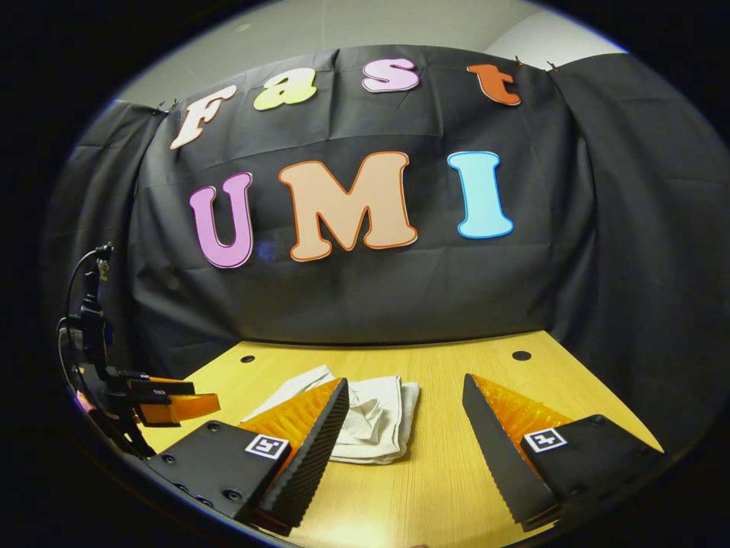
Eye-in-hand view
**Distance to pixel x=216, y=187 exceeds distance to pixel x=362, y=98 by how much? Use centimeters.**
The depth gap between pixel x=362, y=98 and the farther pixel x=216, y=187 is 9.8 cm.

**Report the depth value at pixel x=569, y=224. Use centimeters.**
The photo places pixel x=569, y=224 at a depth of 54.3 cm.

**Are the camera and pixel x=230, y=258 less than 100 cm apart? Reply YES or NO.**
YES.

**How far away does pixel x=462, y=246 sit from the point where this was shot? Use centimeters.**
The camera is separated from pixel x=462, y=246 by 62.3 cm.

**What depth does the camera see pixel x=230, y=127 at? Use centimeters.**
Pixel x=230, y=127 appears at a camera distance of 63.9 cm.

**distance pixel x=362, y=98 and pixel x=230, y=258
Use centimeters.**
Between pixel x=362, y=98 and pixel x=230, y=258, the distance is 70.0 cm.

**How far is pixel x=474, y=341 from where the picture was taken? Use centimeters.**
Seen from the camera, pixel x=474, y=341 lies at a depth of 66.4 cm.

